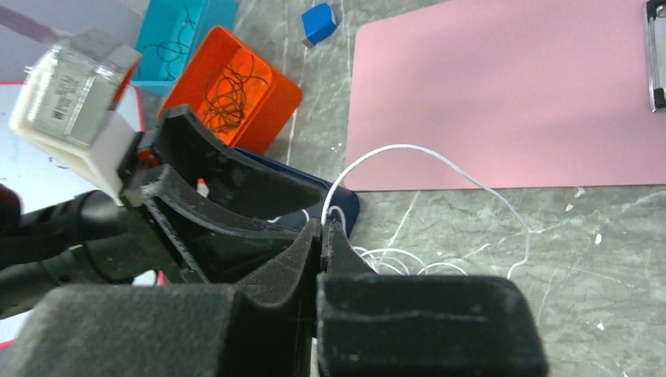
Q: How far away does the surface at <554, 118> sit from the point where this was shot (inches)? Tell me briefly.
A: From where the picture was taken, the surface at <554, 118> is about 12.0 in away.
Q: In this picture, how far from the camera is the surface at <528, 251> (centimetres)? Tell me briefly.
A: The camera sees the surface at <528, 251> at a depth of 29.6 cm.
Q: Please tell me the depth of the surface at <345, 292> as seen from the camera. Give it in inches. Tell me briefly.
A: The range from the camera to the surface at <345, 292> is 1.3 in.
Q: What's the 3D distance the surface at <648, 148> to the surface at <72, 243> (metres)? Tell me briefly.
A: Straight-line distance, the surface at <648, 148> to the surface at <72, 243>: 0.405 m.
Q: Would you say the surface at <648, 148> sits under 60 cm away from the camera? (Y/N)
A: Y.
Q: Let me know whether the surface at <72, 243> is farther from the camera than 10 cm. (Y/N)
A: Y.
